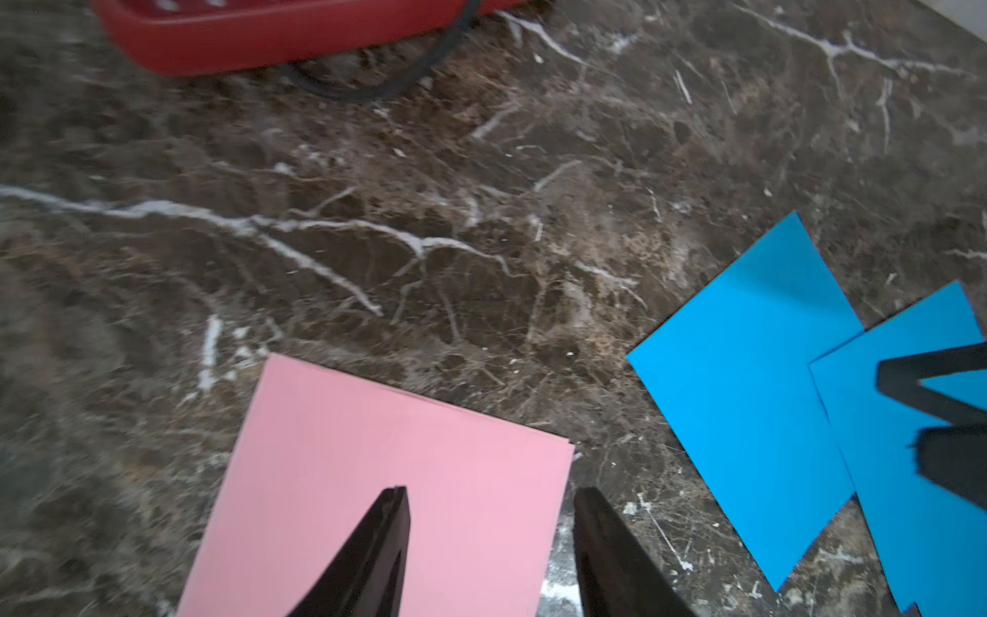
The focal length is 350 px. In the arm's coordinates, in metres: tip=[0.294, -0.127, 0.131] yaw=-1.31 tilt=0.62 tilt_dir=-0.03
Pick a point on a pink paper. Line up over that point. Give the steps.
Pink paper: pixel (341, 438)
Going straight down, the gripper lands at: (449, 419)
Gap right in the picture ≈ -0.063 m
Gap up in the picture ≈ -0.008 m
Picture right, in the arm's axes = (cos(yaw), sin(yaw)) = (cos(-1.31), sin(-1.31)) = (0.258, -0.966)
Picture up, in the arm's axes = (-sin(yaw), cos(yaw)) = (0.966, 0.258)
Move = gap right × picture right + gap up × picture up = -0.063 × (0.258, -0.966) + (-0.008) × (0.966, 0.258) = (-0.024, 0.059) m
Target = tip + move = (0.294, -0.127) + (-0.024, 0.059) = (0.270, -0.068) m
Distance to move = √((-0.024)² + 0.059²) = 0.064 m
Lined up to begin with (within 0.02 m)? 0.064 ≥ 0.02, so no
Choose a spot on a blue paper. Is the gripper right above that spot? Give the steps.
Blue paper: pixel (721, 365)
Going straight down, the gripper lands at: (449, 419)
Gap right in the picture ≈ 0.199 m
Gap up in the picture ≈ 0.030 m
Picture right, in the arm's axes = (cos(yaw), sin(yaw)) = (cos(-1.31), sin(-1.31)) = (0.258, -0.966)
Picture up, in the arm's axes = (-sin(yaw), cos(yaw)) = (0.966, 0.258)
Move = gap right × picture right + gap up × picture up = 0.199 × (0.258, -0.966) + 0.030 × (0.966, 0.258) = (0.080, -0.184) m
Target = tip + move = (0.294, -0.127) + (0.080, -0.184) = (0.374, -0.311) m
Distance to move = √(0.080² + (-0.184)²) = 0.201 m
Lined up (within 0.02 m)? 0.201 ≥ 0.02, so no
